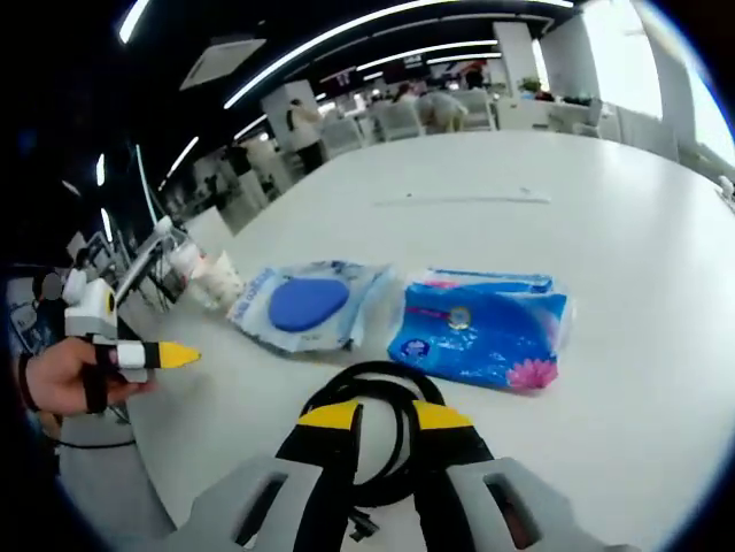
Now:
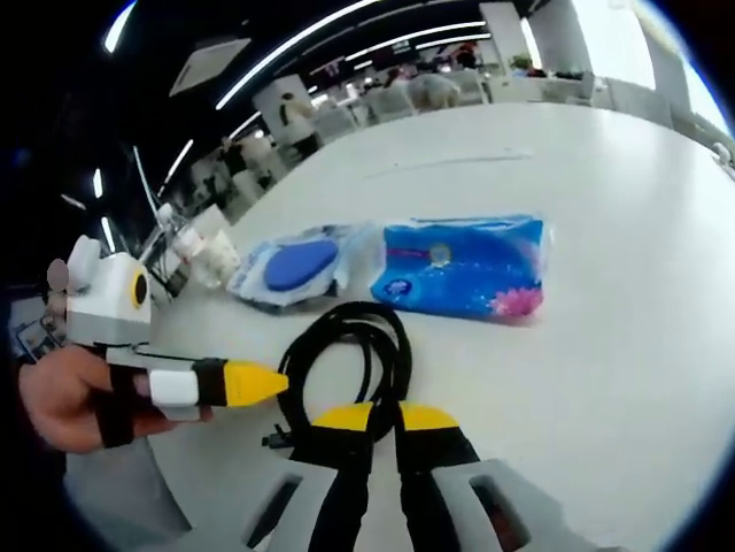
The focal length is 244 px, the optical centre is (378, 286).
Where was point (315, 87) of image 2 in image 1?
[323, 95]
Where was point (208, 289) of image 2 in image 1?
[206, 308]
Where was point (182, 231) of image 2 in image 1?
[181, 247]
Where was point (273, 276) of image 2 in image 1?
[279, 312]
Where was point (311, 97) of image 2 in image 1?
[319, 104]
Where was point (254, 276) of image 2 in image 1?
[257, 307]
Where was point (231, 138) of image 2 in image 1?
[235, 139]
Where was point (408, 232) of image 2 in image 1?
[430, 293]
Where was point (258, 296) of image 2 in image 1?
[263, 334]
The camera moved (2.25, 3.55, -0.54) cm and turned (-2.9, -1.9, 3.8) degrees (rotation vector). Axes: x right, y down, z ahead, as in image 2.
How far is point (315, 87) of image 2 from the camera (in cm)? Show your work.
In image 1: (323, 95)
Lens distortion: too large to triangulate
Depth by eye ≈ 258.8 cm
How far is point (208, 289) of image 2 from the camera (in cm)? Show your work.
In image 1: (206, 308)
Lens distortion: too large to triangulate
Depth by eye ≈ 37.9 cm
